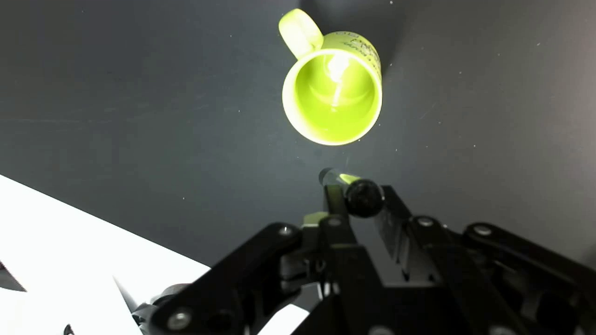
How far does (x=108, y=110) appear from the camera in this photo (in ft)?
1.530

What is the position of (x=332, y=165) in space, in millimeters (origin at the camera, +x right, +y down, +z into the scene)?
(42, -5, 442)

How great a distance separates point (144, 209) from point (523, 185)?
1.765 ft

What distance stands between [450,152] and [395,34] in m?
0.153

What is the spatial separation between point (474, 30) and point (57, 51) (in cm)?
48.7

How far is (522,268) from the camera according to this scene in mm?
104

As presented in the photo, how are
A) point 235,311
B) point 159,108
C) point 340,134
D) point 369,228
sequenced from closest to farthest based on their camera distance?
point 235,311 → point 340,134 → point 159,108 → point 369,228

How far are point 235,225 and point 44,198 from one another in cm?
34.4

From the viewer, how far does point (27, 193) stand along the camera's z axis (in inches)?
23.14

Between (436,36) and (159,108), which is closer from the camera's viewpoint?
(436,36)

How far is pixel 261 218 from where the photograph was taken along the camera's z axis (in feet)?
1.685

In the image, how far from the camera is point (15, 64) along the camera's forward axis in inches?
17.99

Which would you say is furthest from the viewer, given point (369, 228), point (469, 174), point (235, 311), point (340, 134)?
point (369, 228)

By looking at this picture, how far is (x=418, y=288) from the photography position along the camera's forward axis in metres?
0.095

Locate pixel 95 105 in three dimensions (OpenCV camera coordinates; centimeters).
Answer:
(-27.8, -8.7, 46.6)

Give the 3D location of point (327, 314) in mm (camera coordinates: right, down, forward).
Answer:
(7, 36, 85)

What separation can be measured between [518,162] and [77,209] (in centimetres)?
66.2

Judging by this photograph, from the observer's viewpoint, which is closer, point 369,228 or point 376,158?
point 376,158

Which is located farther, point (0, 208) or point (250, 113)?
point (0, 208)

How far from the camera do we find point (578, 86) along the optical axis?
340 millimetres

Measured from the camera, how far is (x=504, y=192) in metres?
0.414

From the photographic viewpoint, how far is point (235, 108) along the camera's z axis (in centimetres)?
42.6

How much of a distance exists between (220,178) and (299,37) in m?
0.261
